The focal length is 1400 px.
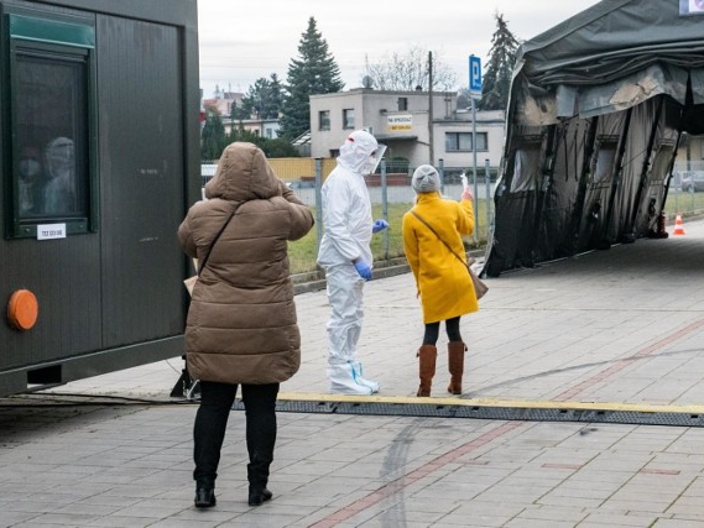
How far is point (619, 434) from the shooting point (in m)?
8.43

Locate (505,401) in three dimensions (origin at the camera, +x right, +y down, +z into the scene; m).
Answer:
(1.05, 0.94, 9.56)

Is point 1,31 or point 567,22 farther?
point 567,22

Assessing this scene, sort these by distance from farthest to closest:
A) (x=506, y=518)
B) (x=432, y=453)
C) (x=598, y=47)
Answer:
(x=598, y=47) > (x=432, y=453) > (x=506, y=518)

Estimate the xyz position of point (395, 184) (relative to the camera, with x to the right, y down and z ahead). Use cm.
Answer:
(132, -241, 4260)

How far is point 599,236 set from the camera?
82.5ft

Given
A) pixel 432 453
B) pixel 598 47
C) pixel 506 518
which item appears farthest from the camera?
pixel 598 47

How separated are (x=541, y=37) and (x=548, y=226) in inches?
168

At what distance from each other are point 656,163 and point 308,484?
21.4m

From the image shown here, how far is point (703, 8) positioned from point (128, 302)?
11.0 m

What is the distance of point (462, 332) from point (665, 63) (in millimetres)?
6403

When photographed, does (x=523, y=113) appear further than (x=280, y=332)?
Yes

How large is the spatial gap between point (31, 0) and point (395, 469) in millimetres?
3687

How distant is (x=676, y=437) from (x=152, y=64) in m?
4.39

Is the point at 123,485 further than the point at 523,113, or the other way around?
the point at 523,113

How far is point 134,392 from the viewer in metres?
10.9

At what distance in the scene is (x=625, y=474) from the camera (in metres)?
7.31

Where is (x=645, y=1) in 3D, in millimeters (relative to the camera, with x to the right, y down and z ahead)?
(3834, -3430, 18357)

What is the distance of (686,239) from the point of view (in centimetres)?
2830

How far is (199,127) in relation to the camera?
34.1 ft

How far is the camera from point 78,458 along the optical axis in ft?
27.1

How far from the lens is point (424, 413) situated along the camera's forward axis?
934 centimetres

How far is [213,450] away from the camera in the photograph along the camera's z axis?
6843 millimetres
